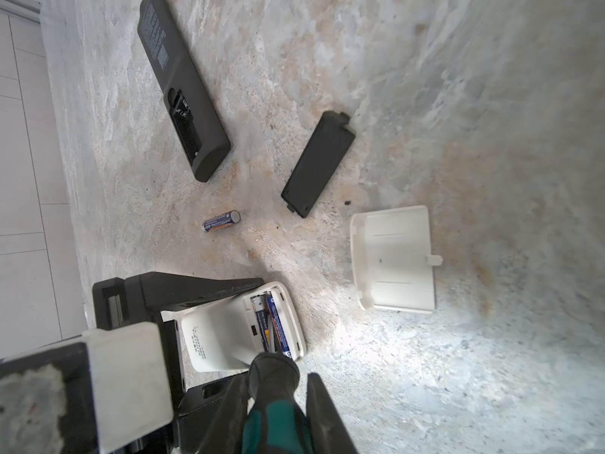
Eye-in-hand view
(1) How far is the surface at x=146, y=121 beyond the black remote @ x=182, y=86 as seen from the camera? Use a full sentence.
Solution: With the black remote @ x=182, y=86 set to zero depth, the surface at x=146, y=121 sits at 74 mm.
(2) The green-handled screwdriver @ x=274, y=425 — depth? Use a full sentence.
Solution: Looking through the camera, the green-handled screwdriver @ x=274, y=425 is about 62 mm away.
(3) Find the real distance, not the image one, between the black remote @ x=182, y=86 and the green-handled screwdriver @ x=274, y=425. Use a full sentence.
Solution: The direct distance between the black remote @ x=182, y=86 and the green-handled screwdriver @ x=274, y=425 works out to 227 mm.
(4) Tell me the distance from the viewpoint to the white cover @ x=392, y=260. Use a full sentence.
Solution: The camera's distance to the white cover @ x=392, y=260 comes out to 137 mm.
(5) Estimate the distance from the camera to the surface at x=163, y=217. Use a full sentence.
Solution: As far as I can tell, the surface at x=163, y=217 is 272 mm from the camera.
